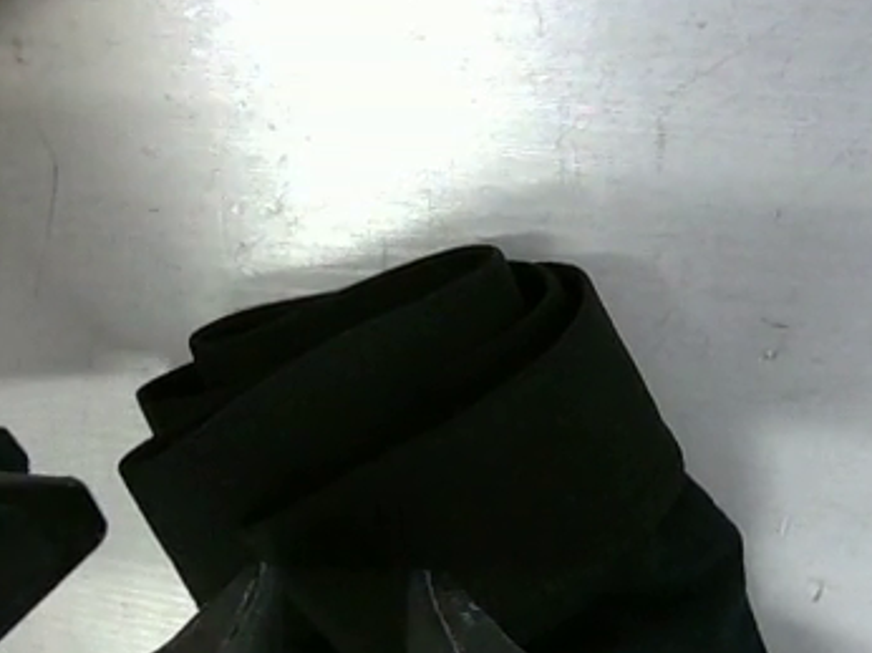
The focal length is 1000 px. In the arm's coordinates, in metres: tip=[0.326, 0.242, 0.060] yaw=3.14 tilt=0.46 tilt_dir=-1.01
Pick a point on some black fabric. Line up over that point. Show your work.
Black fabric: at (447, 412)
Going straight down, the gripper lands at: (342, 536)
Offset right in the image ≈ 0.014 m
Offset up in the image ≈ 0.018 m
Image right, in the arm's axes = (cos(yaw), sin(yaw)) = (cos(3.14), sin(3.14)) = (-1.000, 0.002)
Image up, in the arm's axes = (-sin(yaw), cos(yaw)) = (-0.002, -1.000)
Move = offset right × image right + offset up × image up = 0.014 × (-1.000, 0.002) + 0.018 × (-0.002, -1.000) = (-0.014, -0.018) m
Target = tip + move = (0.326, 0.242) + (-0.014, -0.018) = (0.312, 0.224) m
Distance to move = √((-0.014)² + (-0.018)²) = 0.023 m
Lined up before the move (within 0.02 m)? 0.023 ≥ 0.02, so no
